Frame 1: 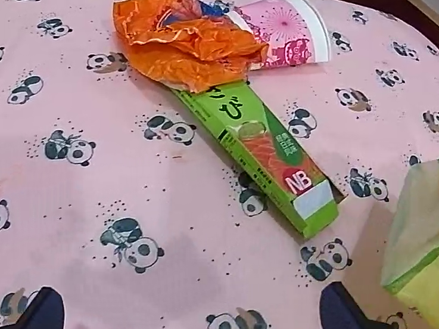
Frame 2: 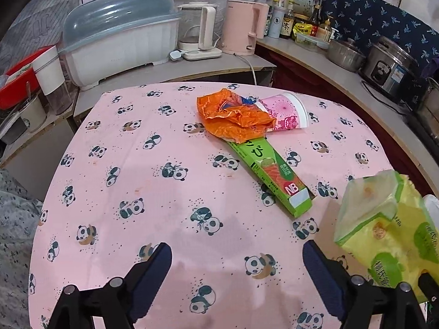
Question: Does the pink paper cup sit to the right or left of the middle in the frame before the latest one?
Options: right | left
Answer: right

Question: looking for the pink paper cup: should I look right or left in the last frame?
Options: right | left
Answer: right

